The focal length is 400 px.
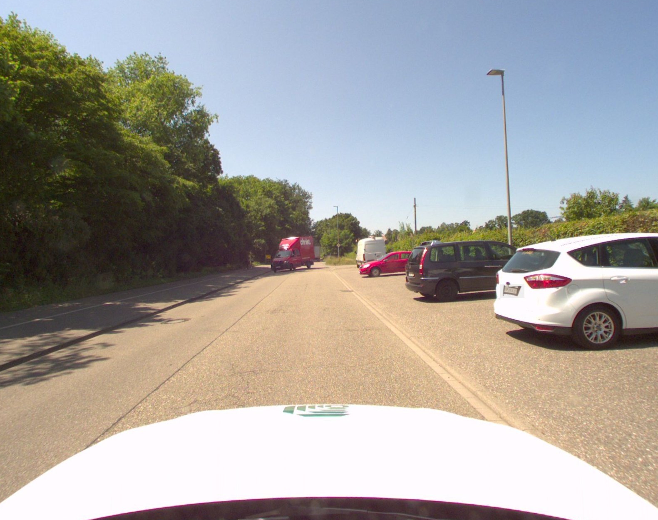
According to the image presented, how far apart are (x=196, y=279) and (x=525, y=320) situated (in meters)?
24.9

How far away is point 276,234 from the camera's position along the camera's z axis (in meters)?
76.5

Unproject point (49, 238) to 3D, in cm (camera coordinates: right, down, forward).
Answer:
(-1028, -78, 1431)

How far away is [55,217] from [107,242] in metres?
5.97

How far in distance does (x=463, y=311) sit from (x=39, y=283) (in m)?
16.5

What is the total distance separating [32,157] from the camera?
39.6 feet

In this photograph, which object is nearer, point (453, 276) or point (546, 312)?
point (546, 312)

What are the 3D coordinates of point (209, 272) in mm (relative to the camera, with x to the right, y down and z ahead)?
(-10648, 1072, 35359)

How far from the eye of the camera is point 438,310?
10238 millimetres

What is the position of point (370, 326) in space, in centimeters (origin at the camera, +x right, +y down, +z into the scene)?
(85, 137, 858)

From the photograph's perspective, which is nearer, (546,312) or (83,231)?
(546,312)

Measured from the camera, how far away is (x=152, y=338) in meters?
7.99

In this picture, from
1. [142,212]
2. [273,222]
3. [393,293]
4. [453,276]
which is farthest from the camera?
[273,222]

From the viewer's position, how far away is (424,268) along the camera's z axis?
12.0m

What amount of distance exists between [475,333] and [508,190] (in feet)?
35.6

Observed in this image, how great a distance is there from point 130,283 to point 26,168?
31.1 ft

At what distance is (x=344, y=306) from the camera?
12.1 metres

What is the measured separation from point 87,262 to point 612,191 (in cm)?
2287

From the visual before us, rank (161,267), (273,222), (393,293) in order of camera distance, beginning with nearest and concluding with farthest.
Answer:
1. (393,293)
2. (161,267)
3. (273,222)

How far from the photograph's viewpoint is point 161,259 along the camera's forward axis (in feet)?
84.5

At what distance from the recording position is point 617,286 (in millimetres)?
5926

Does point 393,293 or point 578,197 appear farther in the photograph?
point 578,197

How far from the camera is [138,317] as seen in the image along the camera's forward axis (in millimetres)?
11287
